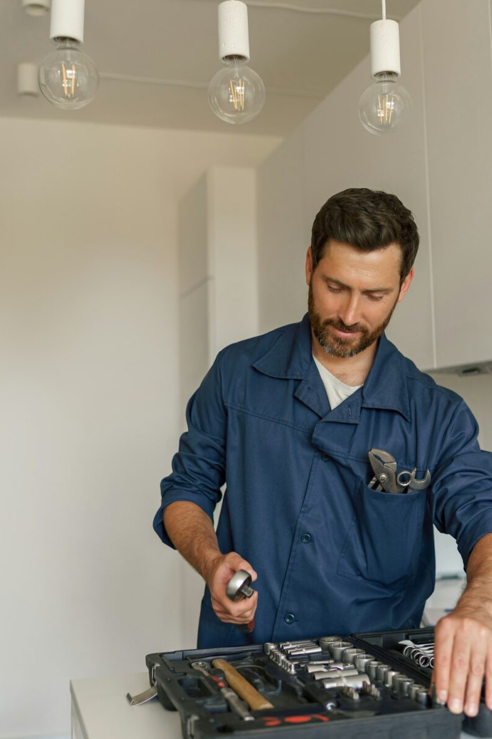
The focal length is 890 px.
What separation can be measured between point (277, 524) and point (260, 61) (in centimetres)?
224

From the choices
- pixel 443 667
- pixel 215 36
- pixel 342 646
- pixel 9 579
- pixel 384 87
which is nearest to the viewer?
pixel 443 667

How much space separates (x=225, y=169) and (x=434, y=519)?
89.2 inches

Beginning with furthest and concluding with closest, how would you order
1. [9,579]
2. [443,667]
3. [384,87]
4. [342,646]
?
[9,579], [384,87], [342,646], [443,667]

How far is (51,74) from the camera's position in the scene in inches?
54.3

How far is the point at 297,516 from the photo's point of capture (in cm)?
167

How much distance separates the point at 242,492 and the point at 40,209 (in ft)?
8.48

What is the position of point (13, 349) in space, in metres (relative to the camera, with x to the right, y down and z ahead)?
(-1.01, -0.09, 3.91)

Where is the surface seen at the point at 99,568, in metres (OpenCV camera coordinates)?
(-0.63, 0.86, 3.93)

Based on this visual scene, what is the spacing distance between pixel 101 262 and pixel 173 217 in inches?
15.9

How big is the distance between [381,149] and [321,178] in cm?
41

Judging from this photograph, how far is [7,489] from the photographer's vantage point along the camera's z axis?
3.84 meters

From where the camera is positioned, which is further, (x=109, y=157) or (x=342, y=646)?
(x=109, y=157)

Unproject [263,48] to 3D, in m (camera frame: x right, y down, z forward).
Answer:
(0.07, -1.20, 3.26)

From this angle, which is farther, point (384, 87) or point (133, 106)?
point (133, 106)

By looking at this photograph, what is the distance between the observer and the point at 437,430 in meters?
1.63

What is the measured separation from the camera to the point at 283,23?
3.05 metres

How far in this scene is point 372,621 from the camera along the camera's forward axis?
1.65 m

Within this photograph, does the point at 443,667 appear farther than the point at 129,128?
No

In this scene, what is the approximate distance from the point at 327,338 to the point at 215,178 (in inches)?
78.4

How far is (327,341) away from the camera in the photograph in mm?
1703

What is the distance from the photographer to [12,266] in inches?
155

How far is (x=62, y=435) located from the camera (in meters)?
3.93
